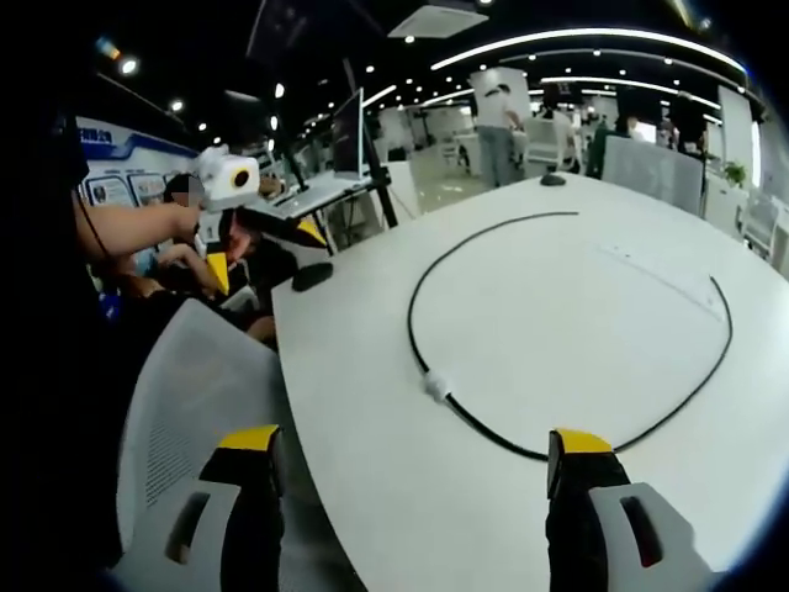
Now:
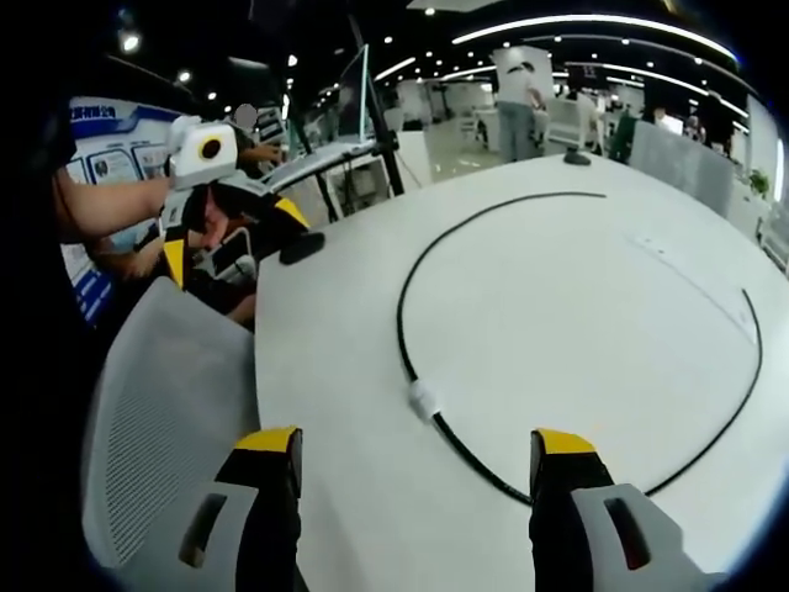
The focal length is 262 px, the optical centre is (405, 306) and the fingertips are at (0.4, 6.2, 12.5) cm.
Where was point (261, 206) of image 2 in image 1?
[284, 228]
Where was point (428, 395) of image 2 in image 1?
[441, 380]
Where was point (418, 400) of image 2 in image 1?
[434, 385]
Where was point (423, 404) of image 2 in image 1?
[438, 388]
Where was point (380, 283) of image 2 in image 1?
[387, 303]
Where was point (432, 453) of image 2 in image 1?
[447, 427]
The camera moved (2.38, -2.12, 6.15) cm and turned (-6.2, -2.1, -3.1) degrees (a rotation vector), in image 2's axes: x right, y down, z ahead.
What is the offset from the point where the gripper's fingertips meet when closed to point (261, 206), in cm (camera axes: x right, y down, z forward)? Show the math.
Same point in image 1: (284, 228)
Lens distortion: too large to triangulate
Estimated depth ≈ 23.5 cm
Right of the camera ≈ -15.4 cm
Down from the camera ≈ -10.8 cm
Offset = (right, down, depth) − fingertips = (-15.4, -10.8, 23.5) − (0.4, 6.2, 12.5) = (-15.8, -17.0, 11.0) cm
Between the fingers? no
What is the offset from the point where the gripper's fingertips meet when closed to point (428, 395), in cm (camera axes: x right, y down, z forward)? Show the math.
Same point in image 1: (441, 380)
Lens distortion: small
With the camera's turn undone = (441, 380) rotated by (6.2, 2.1, 3.1) degrees = (447, 353)
Disparity in y = 353 − 395 = -42 px
Pixels from centre = 353 − 306 = 47 px
Depth = (focal length × move down − pixels from centre × move ahead) ÷ disparity = (262 × (-2.12) − 47 × 6.15) ÷ (-42) = (-555.44 − 289.05) ÷ (-42) = -844.49 ÷ (-42) = 20.1 cm
Right of the camera ≈ 1.8 cm
Down from the camera ≈ 7.1 cm
Offset = (right, down, depth) − fingertips = (1.8, 7.1, 20.1) − (0.4, 6.2, 12.5) = (1.4, 0.9, 7.6) cm
Between the fingers? no
